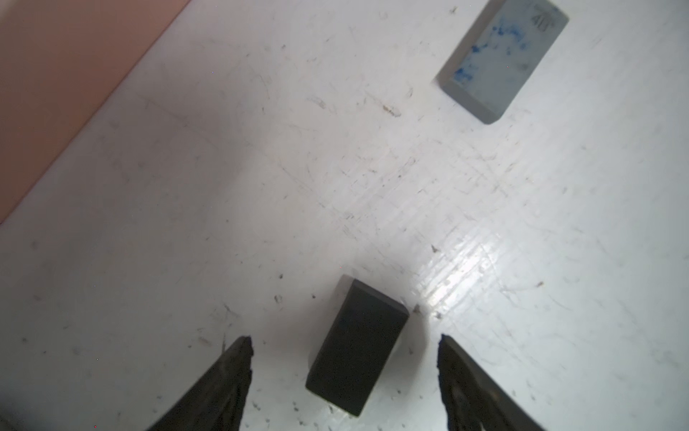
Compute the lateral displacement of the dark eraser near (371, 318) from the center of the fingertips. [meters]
Right: 0.011 meters.
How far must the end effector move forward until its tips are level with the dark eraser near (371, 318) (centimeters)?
0.6 centimeters.
